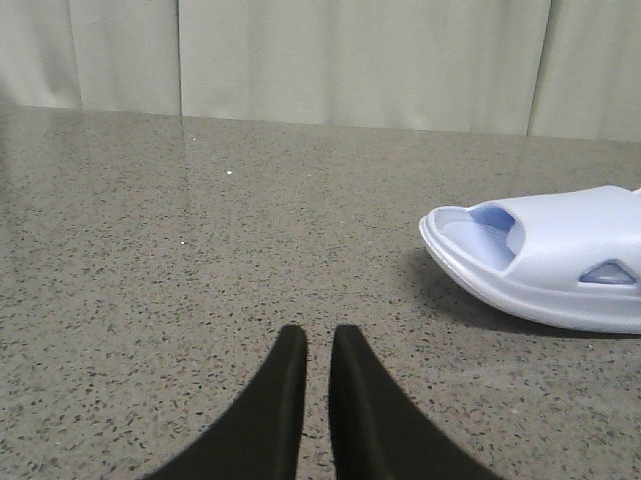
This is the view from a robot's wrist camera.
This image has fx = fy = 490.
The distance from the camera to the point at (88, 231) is 13 in.
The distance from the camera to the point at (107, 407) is 8 in.
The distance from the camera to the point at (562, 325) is 10 in.
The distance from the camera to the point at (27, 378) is 8 in.
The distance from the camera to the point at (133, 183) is 16 in.
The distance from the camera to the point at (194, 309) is 10 in.
